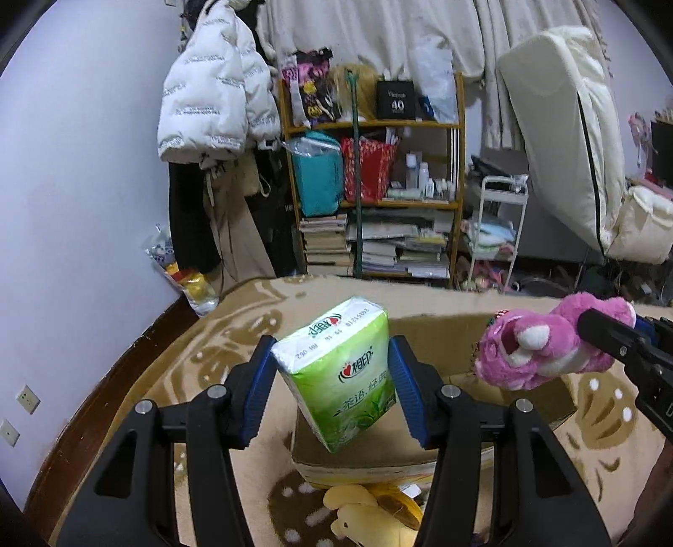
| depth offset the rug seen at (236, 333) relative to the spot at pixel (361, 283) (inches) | -4.5 |
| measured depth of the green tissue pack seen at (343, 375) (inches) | 3.9 |
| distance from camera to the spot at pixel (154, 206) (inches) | 35.8 |
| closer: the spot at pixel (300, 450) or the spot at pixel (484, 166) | spot at pixel (300, 450) |
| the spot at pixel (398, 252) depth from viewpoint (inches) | 44.3 |
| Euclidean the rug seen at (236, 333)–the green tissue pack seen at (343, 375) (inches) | 14.6 |
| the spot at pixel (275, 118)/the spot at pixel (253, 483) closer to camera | spot at pixel (253, 483) |
